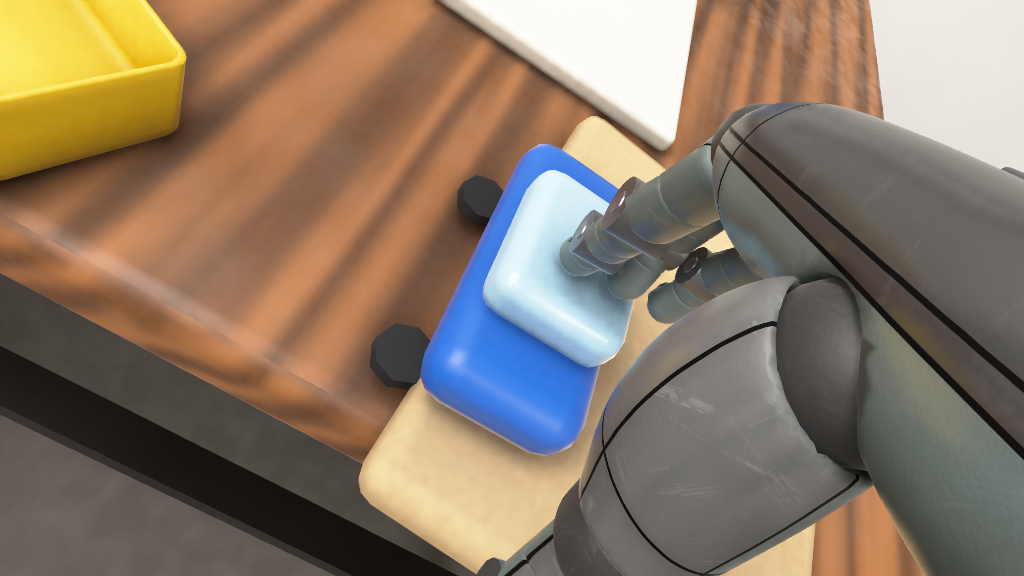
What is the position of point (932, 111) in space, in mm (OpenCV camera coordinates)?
(784, -329, 1172)

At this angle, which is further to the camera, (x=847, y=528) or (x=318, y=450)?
(x=318, y=450)

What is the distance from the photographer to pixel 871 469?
2.86 inches

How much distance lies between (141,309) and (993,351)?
0.267 m

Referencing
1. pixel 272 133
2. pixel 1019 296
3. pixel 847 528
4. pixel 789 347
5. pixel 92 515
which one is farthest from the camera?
pixel 92 515

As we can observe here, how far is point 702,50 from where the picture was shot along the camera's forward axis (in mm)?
573

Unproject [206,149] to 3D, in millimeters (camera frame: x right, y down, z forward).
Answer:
(-138, -63, 285)

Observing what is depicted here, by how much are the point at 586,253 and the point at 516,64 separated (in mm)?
254

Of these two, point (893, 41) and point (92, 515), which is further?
point (893, 41)

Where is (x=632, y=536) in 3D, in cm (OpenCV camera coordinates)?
(1.9, 4.0, 10.1)

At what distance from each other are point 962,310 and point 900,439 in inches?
0.59

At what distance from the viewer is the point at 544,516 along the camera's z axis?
9.88 inches

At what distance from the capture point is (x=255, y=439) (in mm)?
967

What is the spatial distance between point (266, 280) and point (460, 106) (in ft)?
0.560

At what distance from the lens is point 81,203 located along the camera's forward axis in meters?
0.248

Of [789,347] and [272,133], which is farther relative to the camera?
[272,133]

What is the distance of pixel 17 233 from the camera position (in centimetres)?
23.6

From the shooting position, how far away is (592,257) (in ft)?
0.711

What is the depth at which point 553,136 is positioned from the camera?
41.1 centimetres

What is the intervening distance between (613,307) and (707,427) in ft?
0.526

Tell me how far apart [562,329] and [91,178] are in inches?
7.83

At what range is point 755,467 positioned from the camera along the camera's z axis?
85 mm

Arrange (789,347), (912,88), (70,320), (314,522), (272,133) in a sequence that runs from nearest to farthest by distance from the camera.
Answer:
(789,347) < (272,133) < (314,522) < (70,320) < (912,88)
